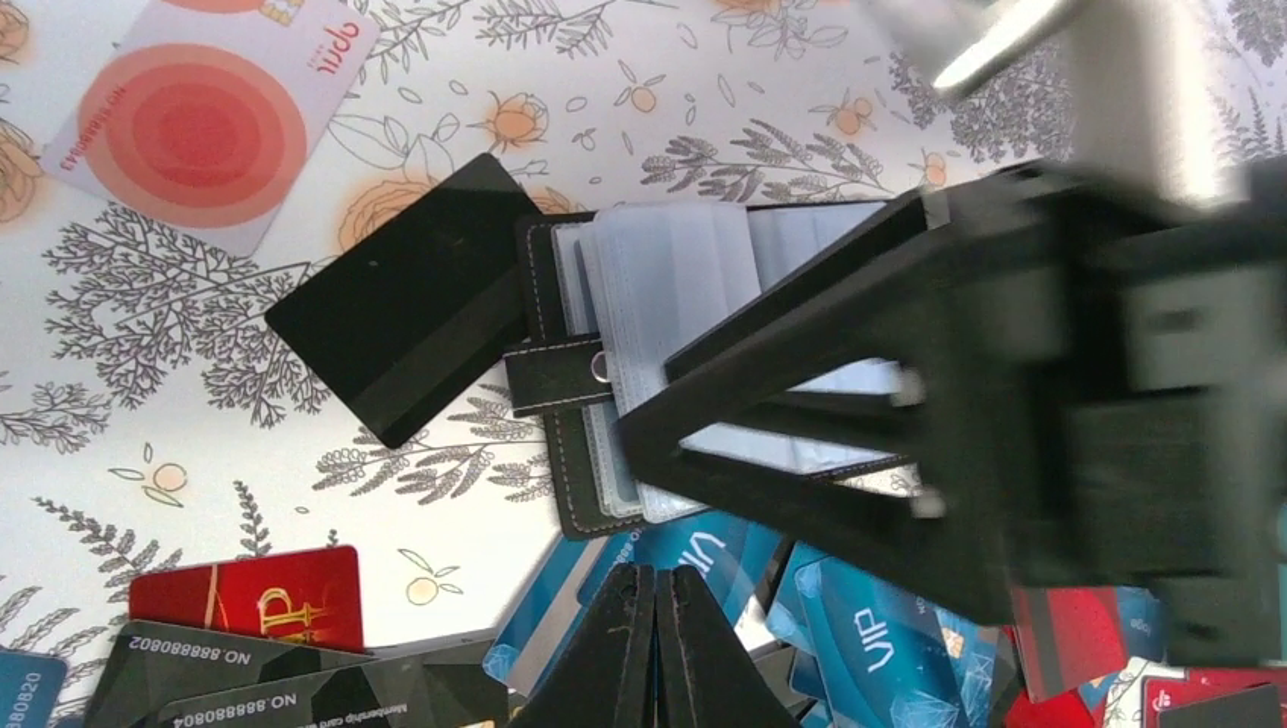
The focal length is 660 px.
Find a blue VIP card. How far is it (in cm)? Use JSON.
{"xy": [873, 625], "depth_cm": 23.4}
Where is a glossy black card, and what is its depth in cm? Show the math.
Position in the image: (399, 322)
Endpoints: (326, 384), (535, 206)
Size in the image = √((535 − 326)² + (384 − 206)²) = 275 px
Actual size ≈ 8.4 cm
Distance from the camera = focal length × actual size ÷ size in the image = 660 × 8.4 ÷ 275 = 20.2 cm
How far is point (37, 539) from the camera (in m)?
0.161
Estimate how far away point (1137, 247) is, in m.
0.086
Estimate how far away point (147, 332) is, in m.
0.174
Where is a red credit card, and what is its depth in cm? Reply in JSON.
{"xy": [283, 598], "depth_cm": 17.7}
